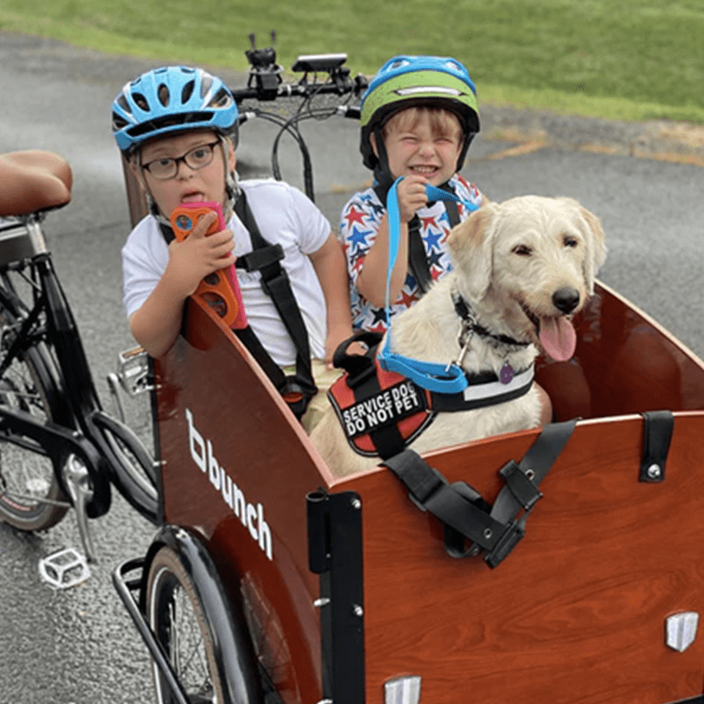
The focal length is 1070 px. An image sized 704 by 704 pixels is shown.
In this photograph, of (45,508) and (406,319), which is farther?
(45,508)

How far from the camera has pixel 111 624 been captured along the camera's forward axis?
135 inches

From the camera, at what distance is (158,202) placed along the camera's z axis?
105 inches

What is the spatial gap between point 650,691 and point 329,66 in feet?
6.60

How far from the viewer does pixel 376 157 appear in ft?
9.55

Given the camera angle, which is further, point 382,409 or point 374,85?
point 374,85

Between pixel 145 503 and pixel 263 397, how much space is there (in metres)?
1.27

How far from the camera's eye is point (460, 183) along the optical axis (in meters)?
3.10

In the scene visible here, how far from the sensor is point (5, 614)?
3490mm

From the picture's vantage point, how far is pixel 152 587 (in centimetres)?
261

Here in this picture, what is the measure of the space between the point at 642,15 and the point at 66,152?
22.6ft

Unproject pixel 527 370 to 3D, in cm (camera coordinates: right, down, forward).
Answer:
(38, 4, 234)

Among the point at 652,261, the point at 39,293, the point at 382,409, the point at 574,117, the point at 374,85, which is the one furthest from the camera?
the point at 574,117

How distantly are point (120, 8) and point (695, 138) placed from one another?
835 centimetres

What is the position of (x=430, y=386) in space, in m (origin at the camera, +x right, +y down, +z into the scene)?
(0.16, 0.07, 2.21)

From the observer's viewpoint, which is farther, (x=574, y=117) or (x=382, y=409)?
(x=574, y=117)

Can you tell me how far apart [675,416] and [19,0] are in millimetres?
14566

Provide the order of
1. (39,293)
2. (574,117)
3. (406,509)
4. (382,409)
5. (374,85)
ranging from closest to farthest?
1. (406,509)
2. (382,409)
3. (374,85)
4. (39,293)
5. (574,117)

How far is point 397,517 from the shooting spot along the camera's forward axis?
5.90 ft

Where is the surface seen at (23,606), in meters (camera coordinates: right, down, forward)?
(-1.08, 0.83, 3.52)

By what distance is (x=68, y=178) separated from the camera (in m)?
3.53

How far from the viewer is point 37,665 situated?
129 inches

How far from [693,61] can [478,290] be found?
9.33 metres
